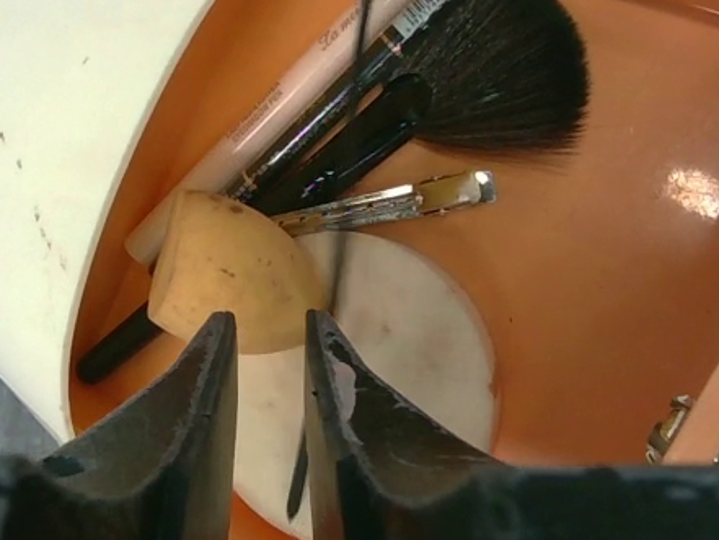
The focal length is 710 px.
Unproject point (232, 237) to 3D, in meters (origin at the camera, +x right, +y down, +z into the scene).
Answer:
(-0.032, -0.008, 0.174)

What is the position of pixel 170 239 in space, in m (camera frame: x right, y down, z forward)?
(-0.049, -0.008, 0.178)

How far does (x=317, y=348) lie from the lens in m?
0.12

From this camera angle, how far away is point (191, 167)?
0.22m

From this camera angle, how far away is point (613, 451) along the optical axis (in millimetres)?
179

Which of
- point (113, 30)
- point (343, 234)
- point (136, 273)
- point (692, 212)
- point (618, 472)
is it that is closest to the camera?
point (618, 472)

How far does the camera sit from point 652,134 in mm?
182

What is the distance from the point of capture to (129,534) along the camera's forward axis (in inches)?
1.84

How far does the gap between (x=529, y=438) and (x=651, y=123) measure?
3.34 inches

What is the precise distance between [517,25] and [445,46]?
19 millimetres

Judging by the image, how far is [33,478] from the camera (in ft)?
0.10

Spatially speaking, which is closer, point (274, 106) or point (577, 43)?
point (577, 43)

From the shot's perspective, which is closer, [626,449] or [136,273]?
[626,449]

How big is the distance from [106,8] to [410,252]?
9.8 centimetres

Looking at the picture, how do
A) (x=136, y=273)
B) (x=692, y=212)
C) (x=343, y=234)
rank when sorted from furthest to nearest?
(x=136, y=273), (x=343, y=234), (x=692, y=212)

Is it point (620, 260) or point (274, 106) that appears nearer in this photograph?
point (620, 260)

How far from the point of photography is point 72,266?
0.516 ft

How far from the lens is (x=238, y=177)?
0.696 feet

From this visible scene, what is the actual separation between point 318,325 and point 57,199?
0.08 meters

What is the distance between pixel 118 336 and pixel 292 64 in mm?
104

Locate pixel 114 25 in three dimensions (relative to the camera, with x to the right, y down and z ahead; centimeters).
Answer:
(-5.7, -5.7, 15.6)

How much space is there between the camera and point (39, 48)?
0.546 ft

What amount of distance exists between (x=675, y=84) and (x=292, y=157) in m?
0.10
